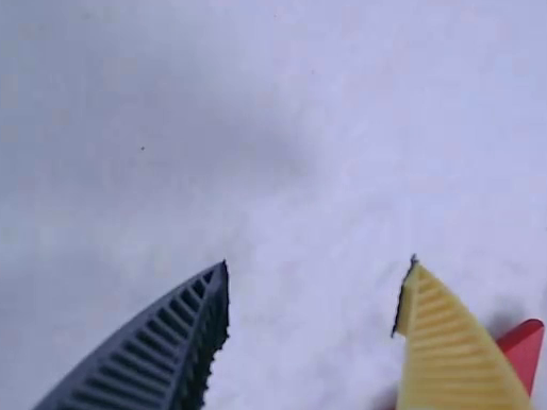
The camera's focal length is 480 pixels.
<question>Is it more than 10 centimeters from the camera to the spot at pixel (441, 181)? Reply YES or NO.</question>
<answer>YES</answer>
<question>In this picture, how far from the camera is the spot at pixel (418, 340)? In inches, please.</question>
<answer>The depth is 4.1 inches.</answer>
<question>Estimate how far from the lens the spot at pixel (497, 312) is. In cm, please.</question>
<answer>Roughly 17.5 centimeters.</answer>
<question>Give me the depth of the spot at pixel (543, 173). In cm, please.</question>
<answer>Estimated at 18.1 centimeters.</answer>
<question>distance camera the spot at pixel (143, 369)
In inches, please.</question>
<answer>Approximately 3.5 inches.</answer>
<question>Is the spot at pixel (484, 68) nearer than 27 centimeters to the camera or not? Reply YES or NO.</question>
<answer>YES</answer>
